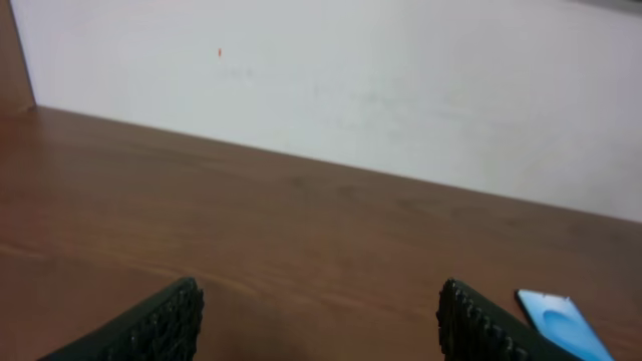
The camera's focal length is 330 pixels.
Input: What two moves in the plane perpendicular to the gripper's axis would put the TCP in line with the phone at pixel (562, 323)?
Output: 283 millimeters to the right, 248 millimeters down
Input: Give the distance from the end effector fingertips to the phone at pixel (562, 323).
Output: 425 millimeters
